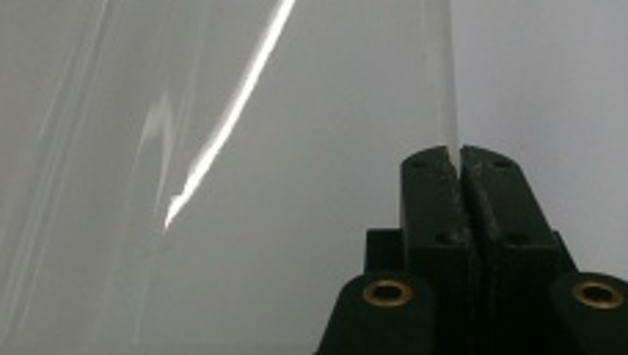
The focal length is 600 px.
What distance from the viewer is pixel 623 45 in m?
0.179

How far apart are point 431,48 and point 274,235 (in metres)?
0.082

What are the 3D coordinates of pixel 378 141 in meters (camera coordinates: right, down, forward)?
(0.020, -0.011, 0.185)

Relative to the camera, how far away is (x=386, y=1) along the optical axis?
214mm

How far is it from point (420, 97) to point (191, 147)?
75mm

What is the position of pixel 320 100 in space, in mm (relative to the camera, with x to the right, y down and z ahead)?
(3, -25, 197)

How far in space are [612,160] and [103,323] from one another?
151mm

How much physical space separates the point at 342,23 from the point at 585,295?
161mm

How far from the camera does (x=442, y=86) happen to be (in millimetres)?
189

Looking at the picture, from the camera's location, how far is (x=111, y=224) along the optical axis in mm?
194

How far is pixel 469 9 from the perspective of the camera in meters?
0.202

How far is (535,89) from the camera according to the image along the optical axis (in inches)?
7.03

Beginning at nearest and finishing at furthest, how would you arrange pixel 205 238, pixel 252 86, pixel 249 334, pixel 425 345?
1. pixel 425 345
2. pixel 249 334
3. pixel 205 238
4. pixel 252 86

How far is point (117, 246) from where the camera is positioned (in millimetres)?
190

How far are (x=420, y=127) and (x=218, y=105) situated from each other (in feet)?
0.225

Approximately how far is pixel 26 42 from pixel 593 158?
21.5 centimetres

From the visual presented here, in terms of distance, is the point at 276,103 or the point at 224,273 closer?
the point at 224,273

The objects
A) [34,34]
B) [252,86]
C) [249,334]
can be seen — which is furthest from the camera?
[34,34]

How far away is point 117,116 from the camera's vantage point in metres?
0.217

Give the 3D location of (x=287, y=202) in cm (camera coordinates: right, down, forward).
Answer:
(-0.7, 0.7, 18.1)

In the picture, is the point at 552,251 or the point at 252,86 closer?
the point at 552,251

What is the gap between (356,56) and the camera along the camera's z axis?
0.204 metres

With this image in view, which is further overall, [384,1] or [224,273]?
[384,1]
